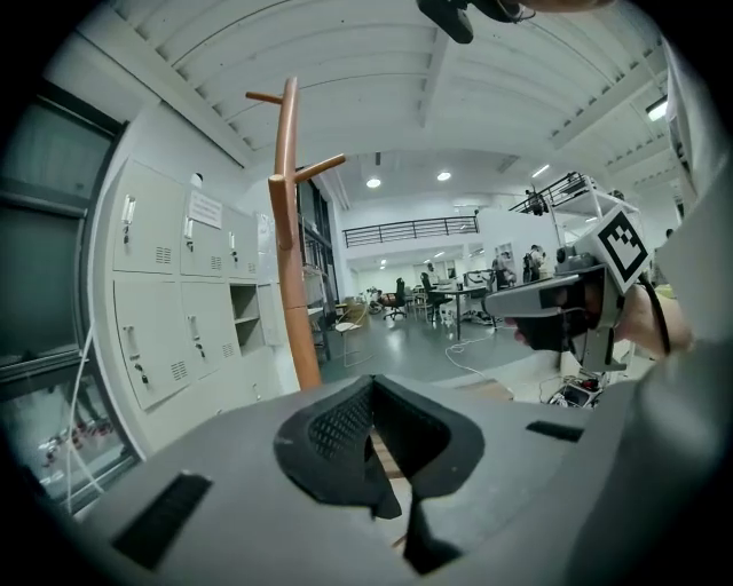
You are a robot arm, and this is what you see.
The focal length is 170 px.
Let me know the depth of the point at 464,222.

565.2 cm

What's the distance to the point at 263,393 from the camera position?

91.9 cm

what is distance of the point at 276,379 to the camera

108.4 cm

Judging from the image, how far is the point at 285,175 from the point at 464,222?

699.7 cm

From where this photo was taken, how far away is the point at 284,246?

20.3 cm

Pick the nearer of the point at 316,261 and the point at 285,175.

The point at 285,175

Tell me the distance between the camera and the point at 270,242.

133.0 cm

